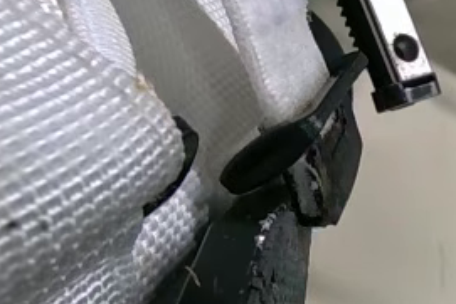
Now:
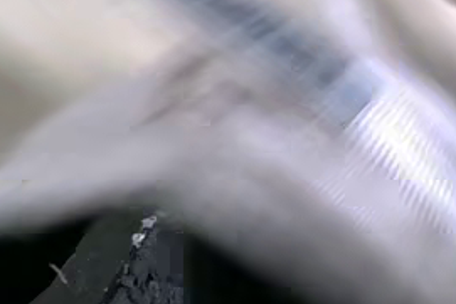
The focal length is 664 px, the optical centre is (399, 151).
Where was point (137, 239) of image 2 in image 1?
on the gripper
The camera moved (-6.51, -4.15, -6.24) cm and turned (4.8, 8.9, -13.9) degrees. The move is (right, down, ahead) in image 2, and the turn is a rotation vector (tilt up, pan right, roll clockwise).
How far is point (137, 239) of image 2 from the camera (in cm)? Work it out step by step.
Match in image 1: it moves with the camera, so can't triangulate
Depth ≈ 7.5 cm
